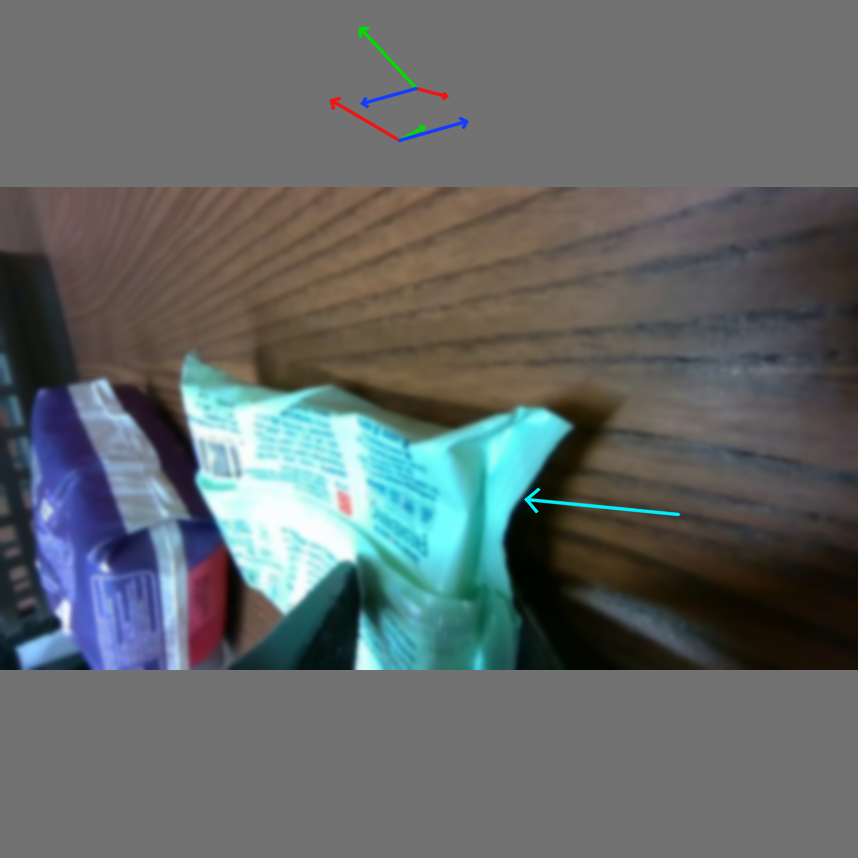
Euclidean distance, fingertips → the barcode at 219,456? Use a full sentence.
Measured from the fingertips, the barcode at 219,456 is 78mm away.

